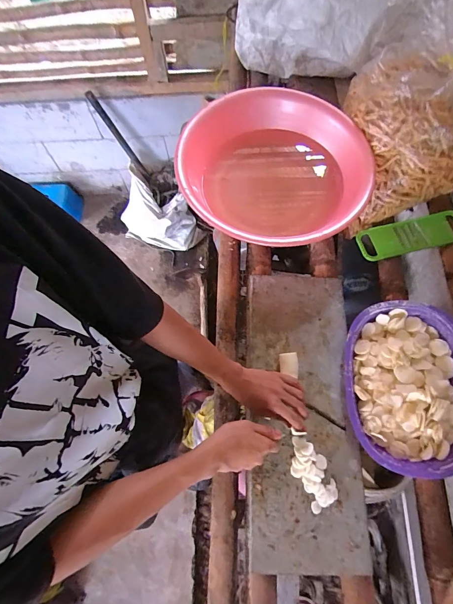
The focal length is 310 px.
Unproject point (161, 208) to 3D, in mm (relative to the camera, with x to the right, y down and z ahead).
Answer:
(-325, -469, 1569)

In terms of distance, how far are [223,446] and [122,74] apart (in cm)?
146.7

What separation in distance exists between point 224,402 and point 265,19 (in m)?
0.95

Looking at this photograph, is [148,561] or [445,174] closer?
[445,174]

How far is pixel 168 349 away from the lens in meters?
0.49

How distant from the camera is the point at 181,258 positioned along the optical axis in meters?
1.70

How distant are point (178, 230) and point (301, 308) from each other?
116.1 cm

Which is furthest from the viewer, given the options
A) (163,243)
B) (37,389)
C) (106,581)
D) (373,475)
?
(163,243)

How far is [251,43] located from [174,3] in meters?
0.45

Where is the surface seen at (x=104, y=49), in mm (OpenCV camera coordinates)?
(-483, -995, 1235)

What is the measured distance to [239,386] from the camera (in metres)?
0.56

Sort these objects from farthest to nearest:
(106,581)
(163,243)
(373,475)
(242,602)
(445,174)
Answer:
(163,243) → (106,581) → (373,475) → (445,174) → (242,602)

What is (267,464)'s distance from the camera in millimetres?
559

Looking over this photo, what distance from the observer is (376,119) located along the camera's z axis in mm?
670

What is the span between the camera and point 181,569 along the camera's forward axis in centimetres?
124.5

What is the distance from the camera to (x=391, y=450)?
563 mm

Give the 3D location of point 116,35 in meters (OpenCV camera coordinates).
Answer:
(-0.414, -1.005, 1.180)

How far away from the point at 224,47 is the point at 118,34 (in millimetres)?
412

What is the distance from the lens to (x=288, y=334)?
0.65 meters

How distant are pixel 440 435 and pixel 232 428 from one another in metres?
0.37

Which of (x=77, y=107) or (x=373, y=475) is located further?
(x=77, y=107)

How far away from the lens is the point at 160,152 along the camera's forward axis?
1547 millimetres
